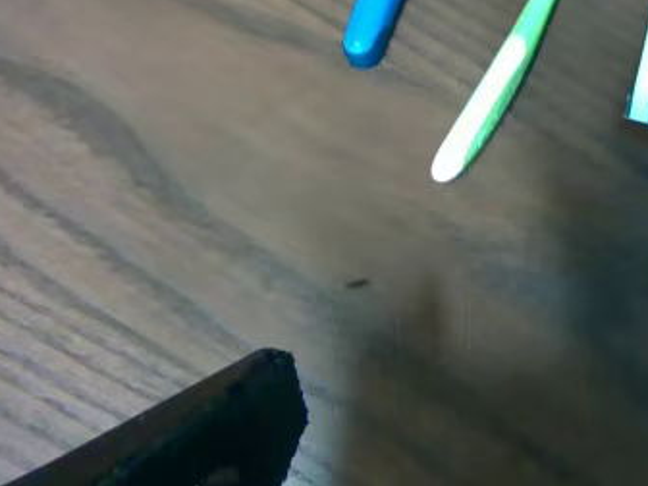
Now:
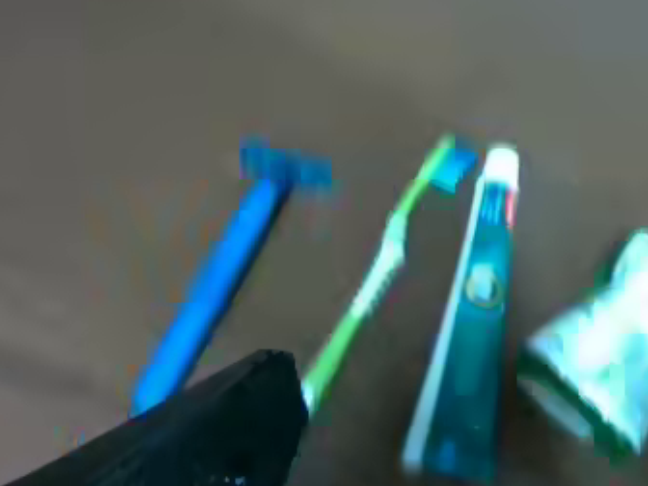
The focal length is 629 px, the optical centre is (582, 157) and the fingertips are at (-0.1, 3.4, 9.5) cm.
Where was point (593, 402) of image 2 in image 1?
out of view
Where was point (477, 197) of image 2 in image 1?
out of view
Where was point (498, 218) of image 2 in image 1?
out of view
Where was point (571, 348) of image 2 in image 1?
out of view
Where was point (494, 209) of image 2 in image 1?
out of view
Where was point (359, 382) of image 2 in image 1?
[571, 41]
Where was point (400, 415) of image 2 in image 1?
[621, 74]
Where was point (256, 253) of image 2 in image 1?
out of view
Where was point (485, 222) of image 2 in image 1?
out of view
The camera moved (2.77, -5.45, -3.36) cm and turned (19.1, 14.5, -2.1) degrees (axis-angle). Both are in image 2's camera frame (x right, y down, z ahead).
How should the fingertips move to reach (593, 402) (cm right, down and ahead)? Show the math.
Match in image 1: out of view, so can't triangulate
Depth ≈ 22.8 cm
Right of the camera = (x - centre x) × depth / focal length = (593 - 582) × 22.8 / 629 = 0.4 cm
Down from the camera = (y - centre y) × depth / focal length = (402 - 157) × 22.8 / 629 = 8.9 cm
From the fingertips = (right, down, depth) - fingertips = (0.4, 8.9, 22.8) - (-0.1, 3.4, 9.5) = (0.5, 5.5, 13.3) cm
Between the fingers? no
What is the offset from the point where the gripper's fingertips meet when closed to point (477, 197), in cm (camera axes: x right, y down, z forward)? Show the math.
Match in image 1: out of view, so can't triangulate
Depth ≈ 28.3 cm
Right of the camera = (x - centre x) × depth / focal length = (477 - 582) × 28.3 / 629 = -4.7 cm
Down from the camera = (y - centre y) × depth / focal length = (197 - 157) × 28.3 / 629 = 1.8 cm
From the fingertips = (right, down, depth) - fingertips = (-4.7, 1.8, 28.3) - (-0.1, 3.4, 9.5) = (-4.6, -1.6, 18.8) cm
Between the fingers? no
